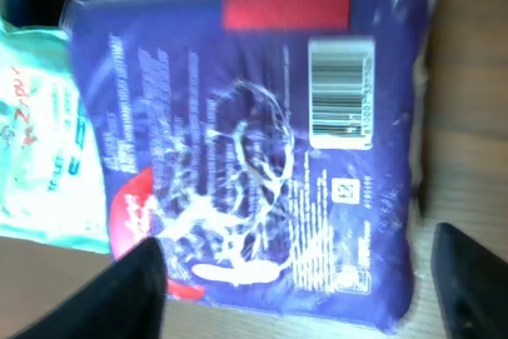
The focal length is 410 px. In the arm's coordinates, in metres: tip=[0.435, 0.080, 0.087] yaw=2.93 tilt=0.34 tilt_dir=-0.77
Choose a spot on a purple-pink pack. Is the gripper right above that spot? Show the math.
Purple-pink pack: pixel (245, 66)
Going straight down, the gripper lands at: (322, 196)
Offset right in the picture ≈ -0.024 m
Offset up in the picture ≈ 0.041 m
Picture right, in the arm's axes = (cos(yaw), sin(yaw)) = (cos(2.93), sin(2.93)) = (-0.978, 0.210)
Picture up, in the arm's axes = (-sin(yaw), cos(yaw)) = (-0.210, -0.978)
Move = offset right × picture right + offset up × picture up = -0.024 × (-0.978, 0.210) + 0.041 × (-0.210, -0.978) = (0.015, -0.045) m
New position = tip + move = (0.435, 0.080) + (0.015, -0.045) = (0.450, 0.035) m
Length of the move = √(0.015² + (-0.045)²) = 0.047 m
Lined up (within 0.02 m)? 0.047 ≥ 0.02, so no
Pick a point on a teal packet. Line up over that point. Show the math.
Teal packet: pixel (36, 192)
Going straight down, the gripper lands at: (322, 196)
Offset right in the picture ≈ -0.144 m
Offset up in the picture ≈ -0.028 m
Picture right, in the arm's axes = (cos(yaw), sin(yaw)) = (cos(2.93), sin(2.93)) = (-0.978, 0.210)
Picture up, in the arm's axes = (-sin(yaw), cos(yaw)) = (-0.210, -0.978)
Move = offset right × picture right + offset up × picture up = -0.144 × (-0.978, 0.210) + (-0.028) × (-0.210, -0.978) = (0.147, -0.003) m
New position = tip + move = (0.435, 0.080) + (0.147, -0.003) = (0.582, 0.077) m
Length of the move = √(0.147² + (-0.003)²) = 0.147 m
Lined up before the move (within 0.02 m)? 0.147 ≥ 0.02, so no
